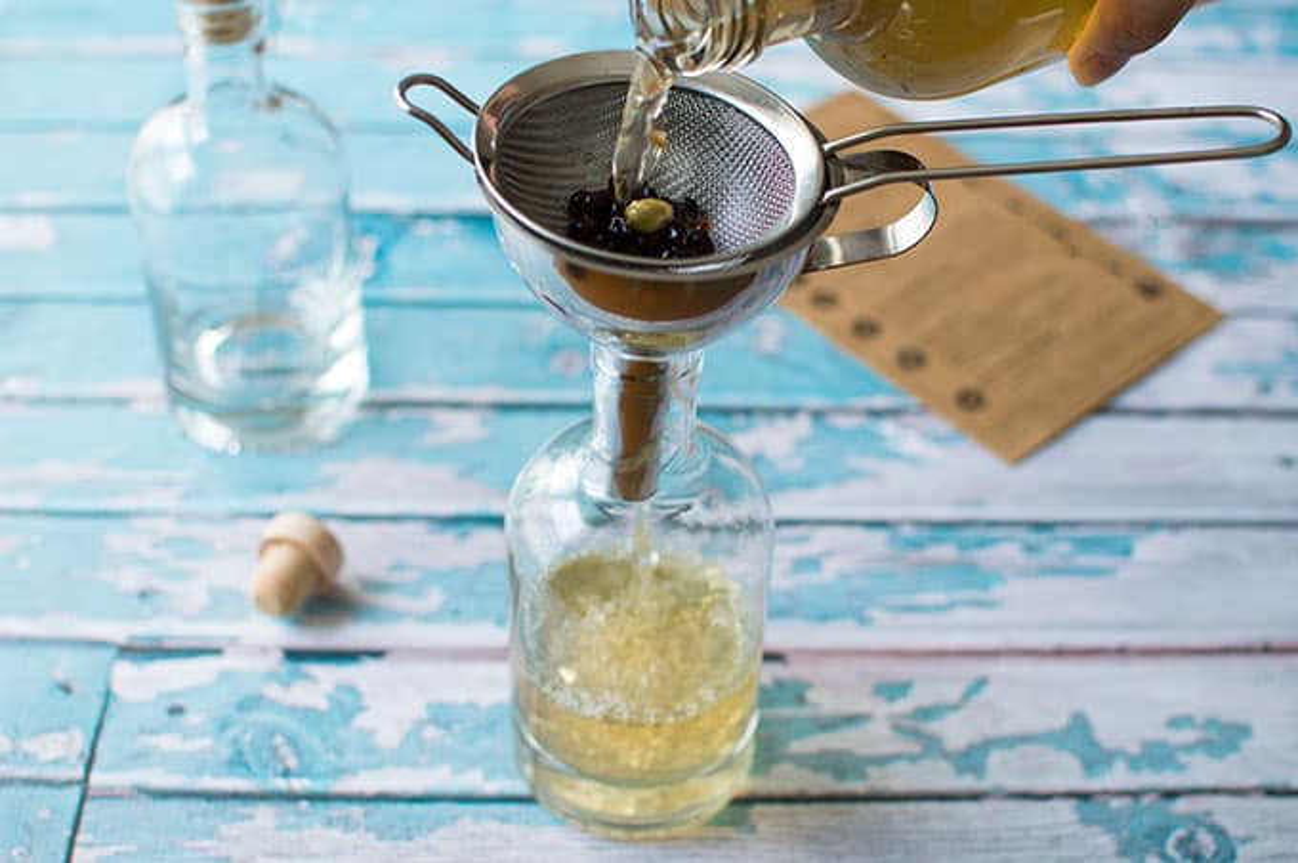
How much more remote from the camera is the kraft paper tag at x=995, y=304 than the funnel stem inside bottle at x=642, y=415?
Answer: 206 mm
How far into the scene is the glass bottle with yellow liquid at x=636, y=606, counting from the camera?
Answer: 614 mm
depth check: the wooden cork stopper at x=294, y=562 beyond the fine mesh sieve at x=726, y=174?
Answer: Yes
